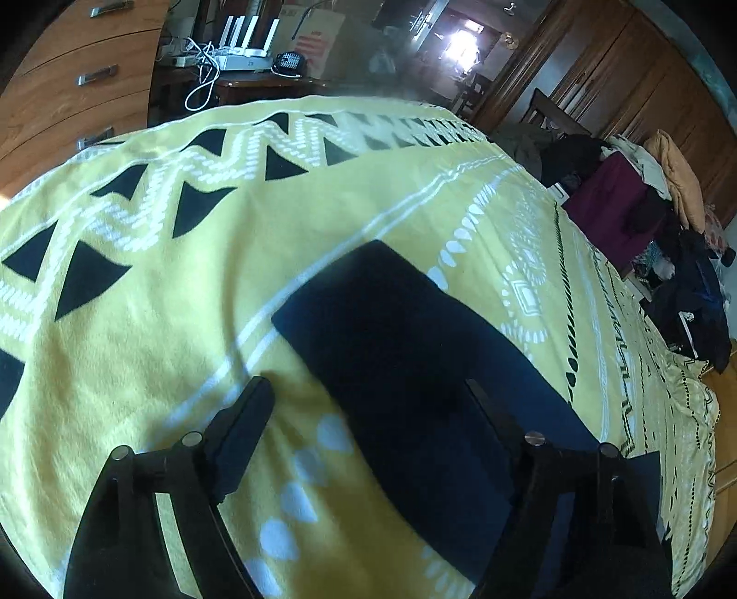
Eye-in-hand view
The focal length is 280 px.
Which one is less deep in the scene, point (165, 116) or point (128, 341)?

point (128, 341)

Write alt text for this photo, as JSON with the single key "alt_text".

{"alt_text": "Black gripper jaws over a dark piece of fabric on a yellow patterned cloth, with wooden furniture and piled clothes behind"}

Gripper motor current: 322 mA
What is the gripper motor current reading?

The gripper motor current is 322 mA.

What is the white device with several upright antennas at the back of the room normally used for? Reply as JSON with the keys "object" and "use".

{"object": "wireless router", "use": "providing a Wi-Fi network and internet connection to nearby devices"}

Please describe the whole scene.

A dark piece of fabric lies on a yellow patterned cloth, with two black gripper jaws reaching in from the bottom of the view. Behind it are wooden drawers, a white router with cables, and a pile of clothes on the right. A bright light shines in the background.

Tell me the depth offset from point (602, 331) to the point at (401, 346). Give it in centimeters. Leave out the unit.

-19.3

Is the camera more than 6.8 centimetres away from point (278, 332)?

yes

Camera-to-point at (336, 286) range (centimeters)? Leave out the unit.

14.8

